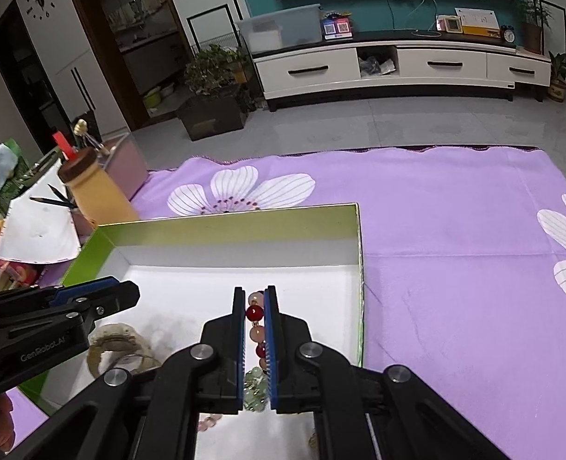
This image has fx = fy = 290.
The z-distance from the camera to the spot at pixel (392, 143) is 120 cm.
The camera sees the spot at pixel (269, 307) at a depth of 11 cm.
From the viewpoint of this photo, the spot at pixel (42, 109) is 254 cm away.
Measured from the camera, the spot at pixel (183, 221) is 25 cm away.
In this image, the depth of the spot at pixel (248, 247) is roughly 26 cm.
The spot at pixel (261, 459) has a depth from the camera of 15 cm.
